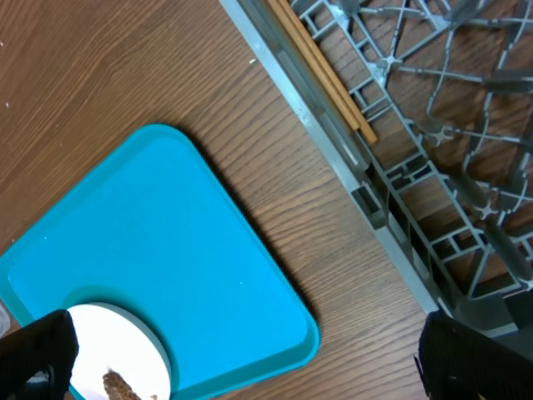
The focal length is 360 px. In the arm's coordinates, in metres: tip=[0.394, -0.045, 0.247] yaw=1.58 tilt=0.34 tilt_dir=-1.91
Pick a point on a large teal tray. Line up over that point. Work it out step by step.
Large teal tray: at (144, 245)
Spot straight below the gripper: (336, 154)
Gap right in the image ≈ -0.212 m
Gap up in the image ≈ -0.123 m
Image right, in the arm's axes = (cos(yaw), sin(yaw)) = (cos(1.58), sin(1.58)) = (-0.009, 1.000)
Image up, in the arm's axes = (-sin(yaw), cos(yaw)) = (-1.000, -0.009)
Move = gap right × image right + gap up × image up = -0.212 × (-0.009, 1.000) + (-0.123) × (-1.000, -0.009) = (0.125, -0.211) m
New position = tip + move = (0.394, -0.045) + (0.125, -0.211) = (0.519, -0.256) m
Length of the move = √(0.125² + (-0.211)²) = 0.245 m
Lined up before the move (within 0.02 m)? 0.245 ≥ 0.02, so no
